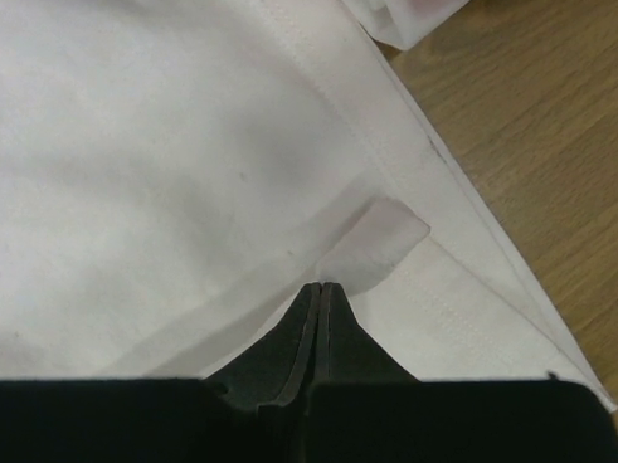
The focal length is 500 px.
I want to know how far point (x=200, y=225) is from point (x=132, y=337).
a. 0.014 meters b. 0.032 meters c. 0.022 meters d. 0.049 meters
Answer:
d
Range to point (x=607, y=160)?
a. 0.175 meters b. 0.097 meters
Answer:
a
Find the distance between point (x=169, y=133) and the camera.
a. 0.164 meters b. 0.114 meters c. 0.079 meters
Answer:
a
